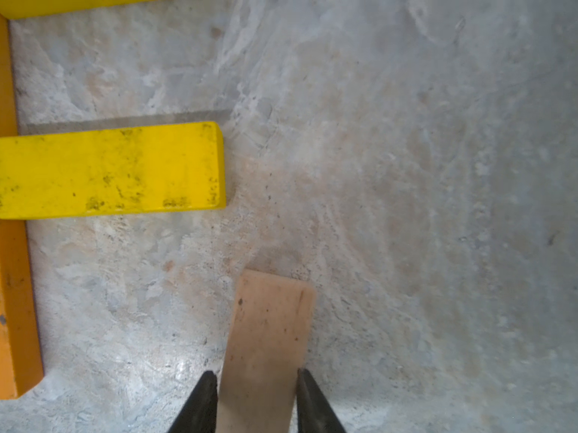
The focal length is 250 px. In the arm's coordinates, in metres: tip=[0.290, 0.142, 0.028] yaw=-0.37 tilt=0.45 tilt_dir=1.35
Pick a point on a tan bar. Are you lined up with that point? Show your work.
Tan bar: at (269, 330)
Where the gripper would land: (254, 380)
Error right in the picture ≈ 0.005 m
Error up in the picture ≈ 0.017 m
Picture right, in the arm's axes = (cos(yaw), sin(yaw)) = (cos(-0.37), sin(-0.37)) = (0.932, -0.362)
Picture up, in the arm's axes = (-sin(yaw), cos(yaw)) = (0.362, 0.932)
Move = error right * picture right + error up * picture up = 0.005 * (0.932, -0.362) + 0.017 * (0.362, 0.932) = (0.011, 0.014) m
New position = tip + move = (0.290, 0.142) + (0.011, 0.014) = (0.301, 0.156) m
Distance to move = sqrt(0.011^2 + 0.014^2) = 0.018 m
Lined up (within 0.02 m)? 0.018 < 0.02, so yes
